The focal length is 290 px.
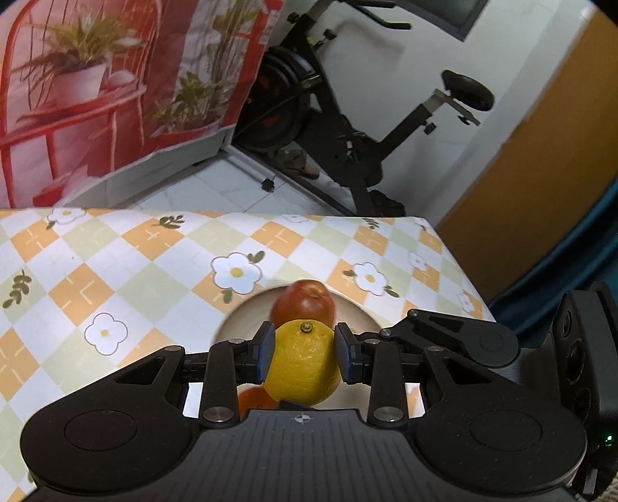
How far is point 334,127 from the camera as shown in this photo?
1.054 meters

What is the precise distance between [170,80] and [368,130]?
0.917 metres

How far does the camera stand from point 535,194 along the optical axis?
58.2 cm

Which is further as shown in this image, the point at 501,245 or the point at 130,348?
the point at 501,245

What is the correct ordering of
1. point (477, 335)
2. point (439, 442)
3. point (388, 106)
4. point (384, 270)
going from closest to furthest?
point (439, 442)
point (477, 335)
point (384, 270)
point (388, 106)

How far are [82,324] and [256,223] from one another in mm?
251

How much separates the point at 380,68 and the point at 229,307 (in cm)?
126.7

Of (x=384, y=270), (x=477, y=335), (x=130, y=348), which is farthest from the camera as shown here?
(x=384, y=270)

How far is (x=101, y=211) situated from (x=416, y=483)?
0.397m

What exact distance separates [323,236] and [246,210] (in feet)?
2.470

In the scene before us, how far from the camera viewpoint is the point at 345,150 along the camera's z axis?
108.3cm

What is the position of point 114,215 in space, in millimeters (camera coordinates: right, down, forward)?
(-232, -58, 299)

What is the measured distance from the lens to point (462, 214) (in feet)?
2.414

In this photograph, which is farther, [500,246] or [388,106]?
[388,106]

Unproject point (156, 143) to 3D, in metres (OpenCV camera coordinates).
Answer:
(-0.468, -0.382, 0.784)

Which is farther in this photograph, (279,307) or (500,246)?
(500,246)

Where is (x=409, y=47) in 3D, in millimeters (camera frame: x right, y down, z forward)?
(463, -935, 938)

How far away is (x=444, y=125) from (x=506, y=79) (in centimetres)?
39.3

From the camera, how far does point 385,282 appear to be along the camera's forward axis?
396 mm

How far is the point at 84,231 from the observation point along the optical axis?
0.261m

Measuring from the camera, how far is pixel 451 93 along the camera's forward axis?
0.771 m

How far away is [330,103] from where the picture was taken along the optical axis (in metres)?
1.003

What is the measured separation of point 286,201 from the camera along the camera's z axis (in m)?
1.221
